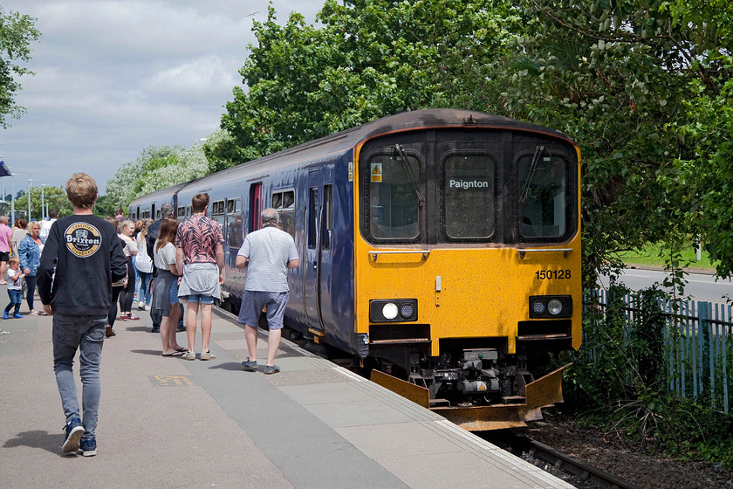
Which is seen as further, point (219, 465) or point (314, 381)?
point (314, 381)

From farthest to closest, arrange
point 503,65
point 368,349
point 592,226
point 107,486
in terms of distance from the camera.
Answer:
point 503,65
point 592,226
point 368,349
point 107,486

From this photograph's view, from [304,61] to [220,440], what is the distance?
81.7ft

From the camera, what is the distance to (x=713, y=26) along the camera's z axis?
7871 millimetres

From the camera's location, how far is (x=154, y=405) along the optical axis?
797 cm

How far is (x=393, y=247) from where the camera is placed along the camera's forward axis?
8.93 metres

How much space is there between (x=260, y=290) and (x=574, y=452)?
12.6 ft

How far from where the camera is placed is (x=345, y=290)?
923 centimetres

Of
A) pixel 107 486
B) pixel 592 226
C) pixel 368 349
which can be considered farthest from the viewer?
pixel 592 226

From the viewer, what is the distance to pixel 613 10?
1009cm

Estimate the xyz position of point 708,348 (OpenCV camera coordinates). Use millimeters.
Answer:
(3816, 1165, 9781)

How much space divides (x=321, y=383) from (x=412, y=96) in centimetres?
1949

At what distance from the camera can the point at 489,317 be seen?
29.7 feet

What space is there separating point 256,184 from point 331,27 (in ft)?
54.5

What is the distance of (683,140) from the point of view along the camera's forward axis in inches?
393

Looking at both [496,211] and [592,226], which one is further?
[592,226]

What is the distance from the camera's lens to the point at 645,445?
9711mm

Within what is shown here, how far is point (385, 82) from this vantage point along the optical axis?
88.7ft

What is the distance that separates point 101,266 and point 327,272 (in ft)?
13.0

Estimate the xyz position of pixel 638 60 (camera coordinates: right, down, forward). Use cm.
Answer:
(314, -212, 1012)

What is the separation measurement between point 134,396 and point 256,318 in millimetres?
1775

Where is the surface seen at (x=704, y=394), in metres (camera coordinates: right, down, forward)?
(3.79, 1.68, 9.80)
